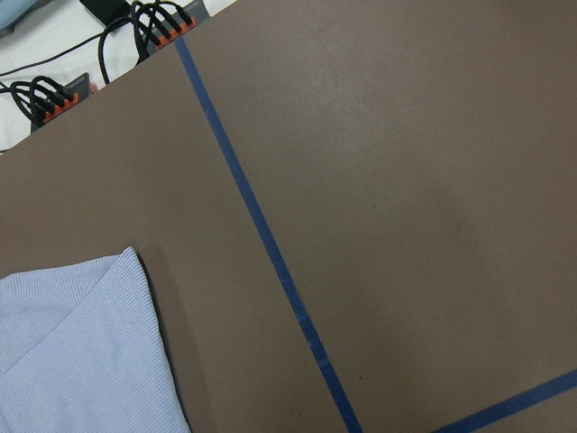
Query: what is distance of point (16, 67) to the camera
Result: about 577 mm
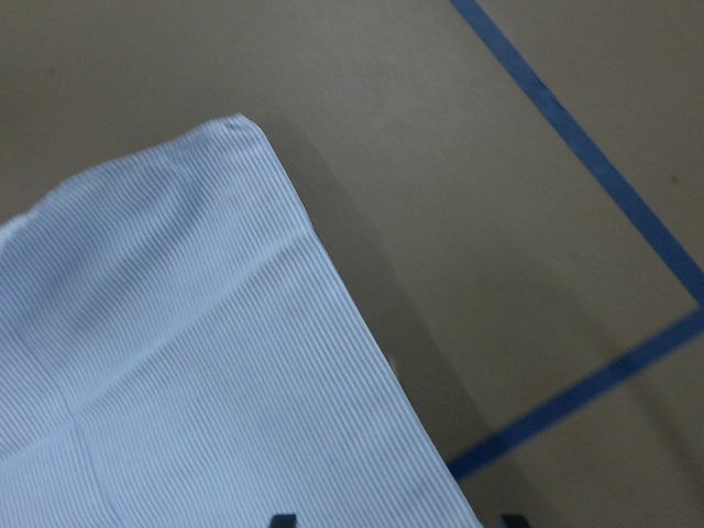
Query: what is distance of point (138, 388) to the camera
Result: about 248 mm
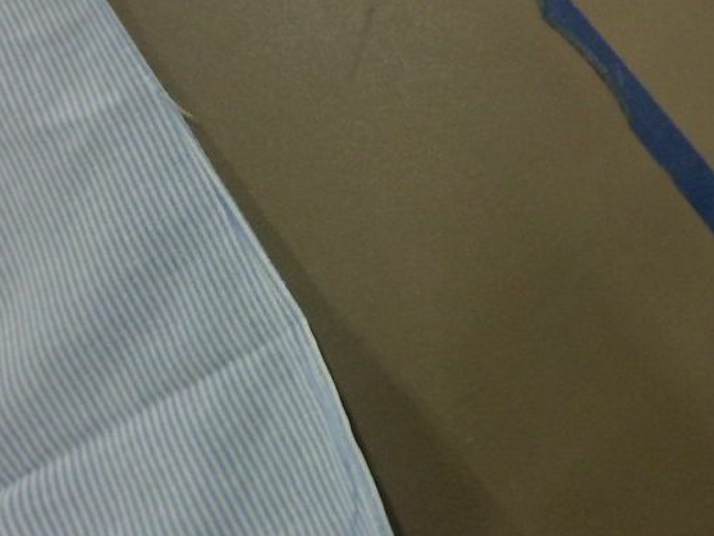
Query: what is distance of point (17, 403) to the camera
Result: about 188 mm
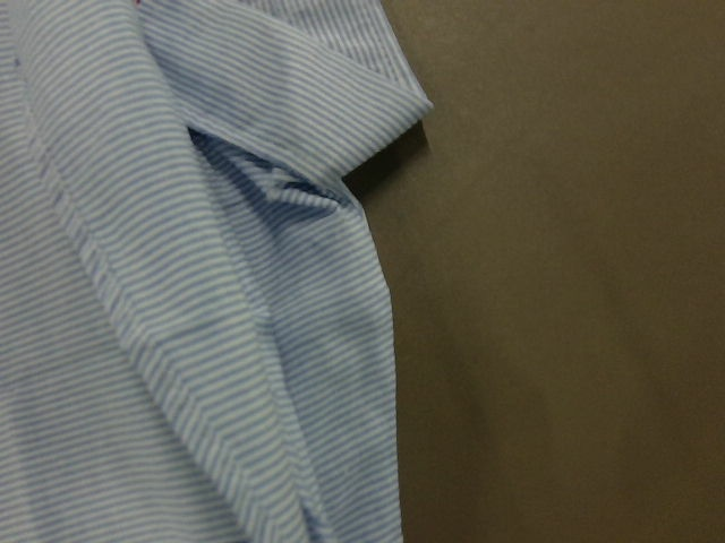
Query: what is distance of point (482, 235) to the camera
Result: about 176 mm
